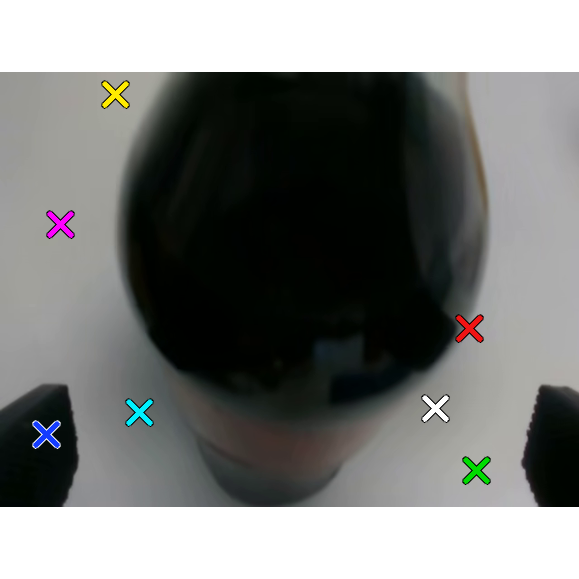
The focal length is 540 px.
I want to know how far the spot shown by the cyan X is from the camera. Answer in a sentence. It's 9 inches away.
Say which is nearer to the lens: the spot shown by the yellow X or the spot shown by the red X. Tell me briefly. Looks like the spot shown by the red X.
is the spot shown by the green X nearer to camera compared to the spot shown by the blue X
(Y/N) N
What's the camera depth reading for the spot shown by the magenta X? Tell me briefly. 11 inches, roughly.
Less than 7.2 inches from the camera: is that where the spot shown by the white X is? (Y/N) N
